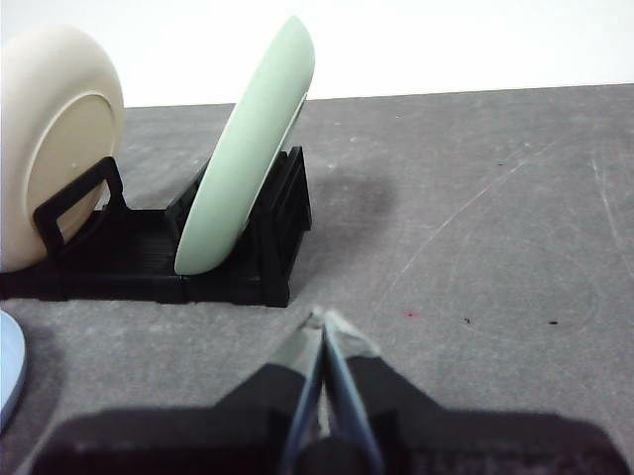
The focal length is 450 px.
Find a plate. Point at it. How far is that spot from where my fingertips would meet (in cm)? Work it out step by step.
Where the fingertips would meet: pixel (328, 343), depth ~ 12.3 cm
Plate: pixel (261, 121), depth ~ 24.0 cm
Forward = object depth - fingertip depth = 24.0 - 12.3 = 11.7 cm
Right of the fingertips ~ -3.5 cm
Down from the fingertips ~ -9.2 cm
Straight-line distance = sqrt(forward**2 + right**2 + down**2) = sqrt(11.7**2 + (-3.5)**2 + (-9.2)**2) = 15.3 cm
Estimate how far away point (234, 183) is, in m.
0.239
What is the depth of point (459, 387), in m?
0.251
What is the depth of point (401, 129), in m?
0.593
